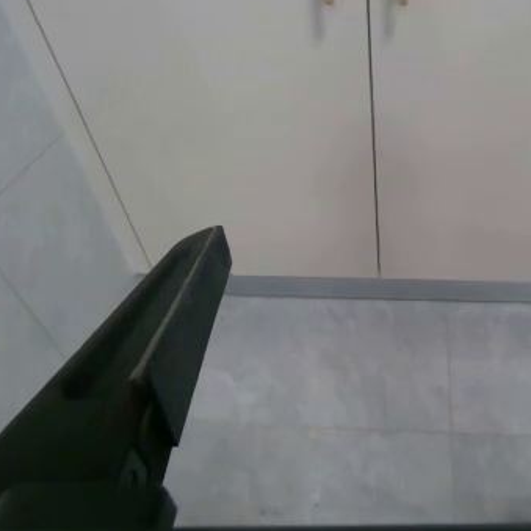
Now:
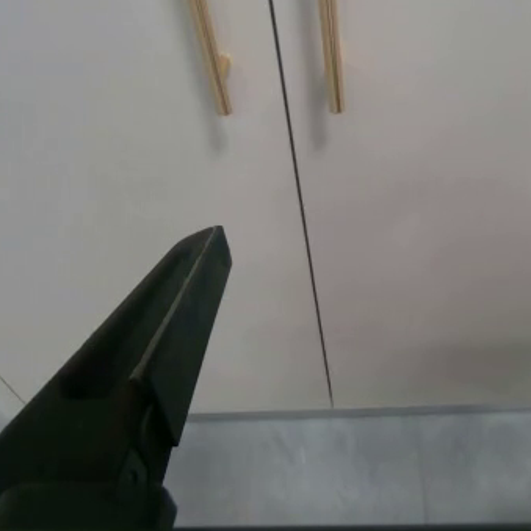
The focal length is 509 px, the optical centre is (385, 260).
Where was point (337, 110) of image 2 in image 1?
[403, 2]
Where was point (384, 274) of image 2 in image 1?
[427, 145]
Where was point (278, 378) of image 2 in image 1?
[340, 241]
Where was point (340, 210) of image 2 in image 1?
[399, 87]
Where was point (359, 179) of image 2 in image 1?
[414, 61]
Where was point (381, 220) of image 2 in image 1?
[427, 96]
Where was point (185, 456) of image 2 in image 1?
[260, 320]
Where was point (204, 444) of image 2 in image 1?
[275, 311]
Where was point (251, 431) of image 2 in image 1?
[312, 305]
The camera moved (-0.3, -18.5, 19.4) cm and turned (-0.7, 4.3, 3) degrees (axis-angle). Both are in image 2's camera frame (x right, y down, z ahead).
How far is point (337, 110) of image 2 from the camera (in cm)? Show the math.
In image 1: (403, 2)
Lens distortion: small
Without the rotation = (403, 2) rotated by (0.7, -4.3, -3) degrees = (351, -6)
Shift in y = -6 - 110 = -116 px
Pixels from centre = -6 - 260 = -266 px
Depth = (focal length × move down - pixels from centre × move ahead) / shift = (509 × (-18.5) - (-266) × 19.4) / (-116) = (-9416.5 - (-5160.4)) / (-116) = -4256.1 / (-116) = 36.7 cm
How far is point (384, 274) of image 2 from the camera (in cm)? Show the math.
In image 1: (427, 145)
Lens distortion: small
Without the rotation = (427, 145) rotated by (0.7, -4.3, -3) degrees = (383, 138)
Shift in y = 138 - 274 = -136 px
Pixels from centre = 138 - 260 = -122 px
Depth = (focal length × move down - pixels from centre × move ahead) / shift = (509 × (-18.5) - (-122) × 19.4) / (-136) = (-9416.5 - (-2366.8)) / (-136) = -7049.7 / (-136) = 51.8 cm
